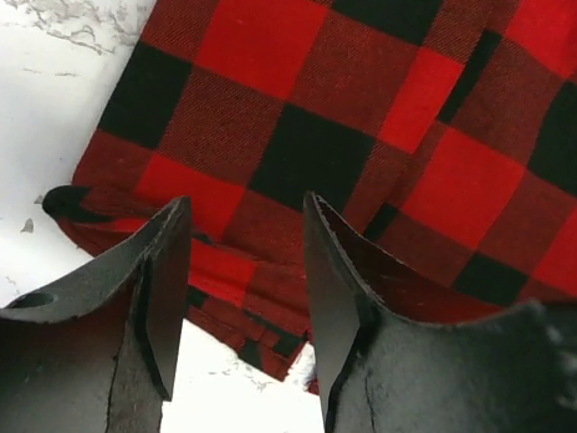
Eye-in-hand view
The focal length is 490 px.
[request] So is the cloth located at (394, 32) left of the fingers, or right of them?
[reply] right
